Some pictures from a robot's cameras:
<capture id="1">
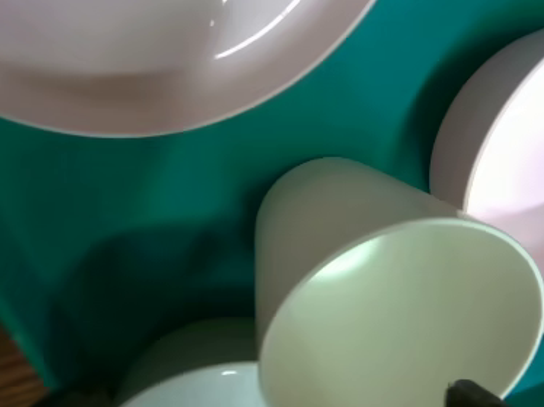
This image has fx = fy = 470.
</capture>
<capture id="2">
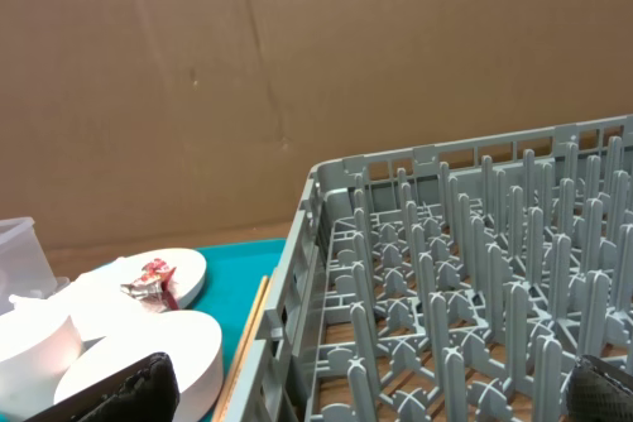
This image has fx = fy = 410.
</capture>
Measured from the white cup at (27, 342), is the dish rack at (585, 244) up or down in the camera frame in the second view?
up

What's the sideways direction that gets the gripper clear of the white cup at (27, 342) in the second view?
right

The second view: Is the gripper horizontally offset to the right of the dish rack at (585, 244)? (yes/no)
no

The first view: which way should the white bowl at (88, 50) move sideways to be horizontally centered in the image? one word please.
right

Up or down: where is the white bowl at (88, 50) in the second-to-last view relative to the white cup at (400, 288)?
up

